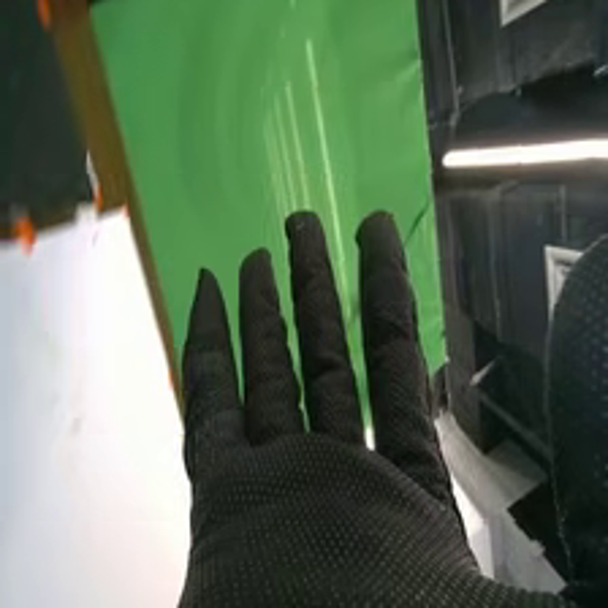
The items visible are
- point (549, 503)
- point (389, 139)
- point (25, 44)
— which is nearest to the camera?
point (25, 44)

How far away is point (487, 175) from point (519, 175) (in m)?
0.088

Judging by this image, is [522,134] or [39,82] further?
[522,134]

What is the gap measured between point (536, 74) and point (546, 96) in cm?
4.0

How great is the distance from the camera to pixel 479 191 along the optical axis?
3.068ft

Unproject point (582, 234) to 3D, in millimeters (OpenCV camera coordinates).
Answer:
(673, -92, 743)

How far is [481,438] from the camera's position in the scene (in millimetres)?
2929

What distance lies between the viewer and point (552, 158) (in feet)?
2.484

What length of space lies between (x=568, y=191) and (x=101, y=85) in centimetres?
98.3

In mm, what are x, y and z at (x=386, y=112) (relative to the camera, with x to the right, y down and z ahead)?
(178, -237, 680)

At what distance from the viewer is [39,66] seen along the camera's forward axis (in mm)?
301

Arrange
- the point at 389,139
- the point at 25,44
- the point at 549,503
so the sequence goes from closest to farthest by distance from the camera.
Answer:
the point at 25,44
the point at 389,139
the point at 549,503

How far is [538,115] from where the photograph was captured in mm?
763

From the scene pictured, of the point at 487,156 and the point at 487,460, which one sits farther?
the point at 487,460

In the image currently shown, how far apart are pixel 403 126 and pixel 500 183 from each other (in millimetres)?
381

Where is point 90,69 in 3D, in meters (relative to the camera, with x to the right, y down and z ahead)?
(-0.285, -0.173, 0.400)

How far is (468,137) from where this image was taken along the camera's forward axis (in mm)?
937

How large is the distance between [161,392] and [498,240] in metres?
0.944

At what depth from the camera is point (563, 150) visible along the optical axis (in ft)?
2.411

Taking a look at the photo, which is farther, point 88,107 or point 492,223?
point 492,223

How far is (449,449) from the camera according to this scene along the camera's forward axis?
3.216m

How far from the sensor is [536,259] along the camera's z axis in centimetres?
84.2

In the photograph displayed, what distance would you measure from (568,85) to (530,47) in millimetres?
99
